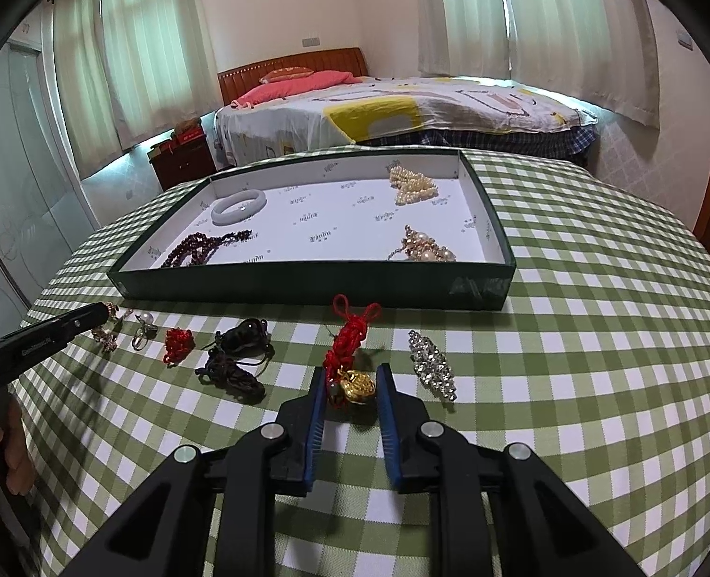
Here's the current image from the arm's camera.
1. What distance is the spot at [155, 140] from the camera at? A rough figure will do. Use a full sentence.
Looking through the camera, the spot at [155, 140] is about 172 centimetres away.
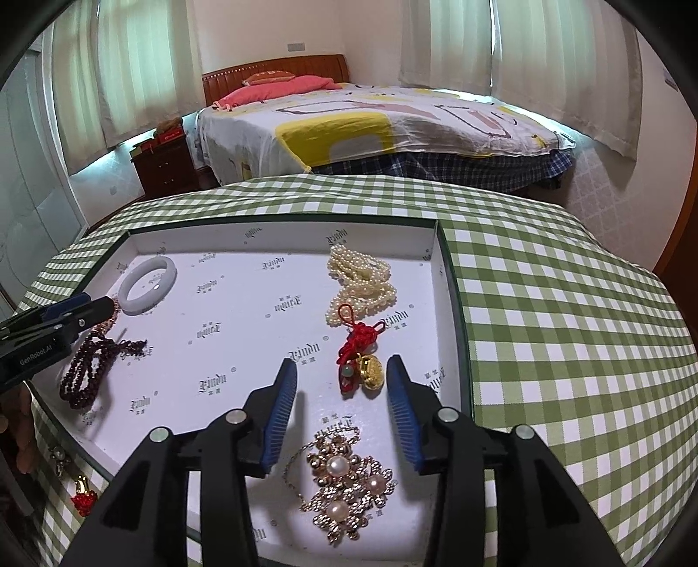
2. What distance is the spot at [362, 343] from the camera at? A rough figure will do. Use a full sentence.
Looking through the camera, the spot at [362, 343] is about 14 centimetres away.
